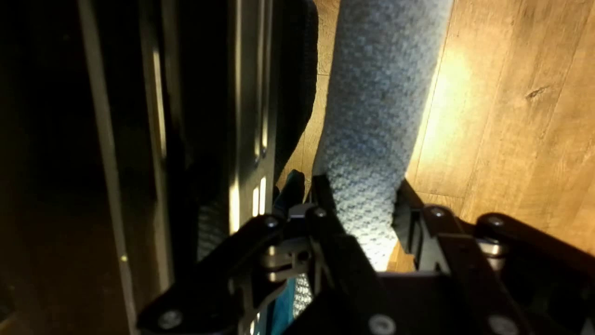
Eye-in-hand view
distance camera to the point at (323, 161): 16 cm
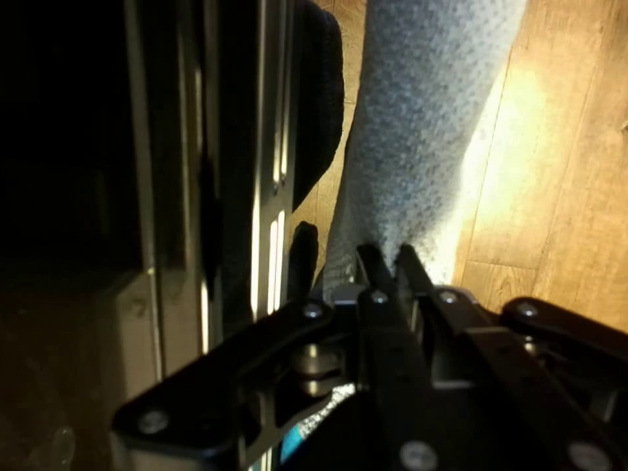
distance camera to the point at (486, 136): 98 cm
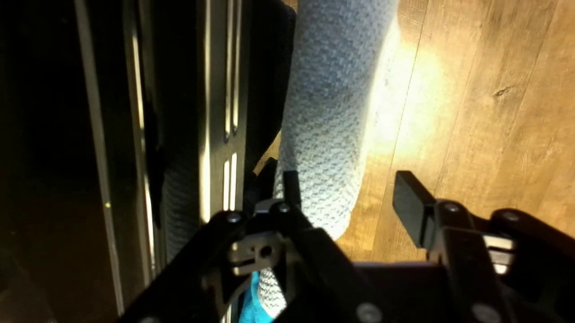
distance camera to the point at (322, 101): 16 cm
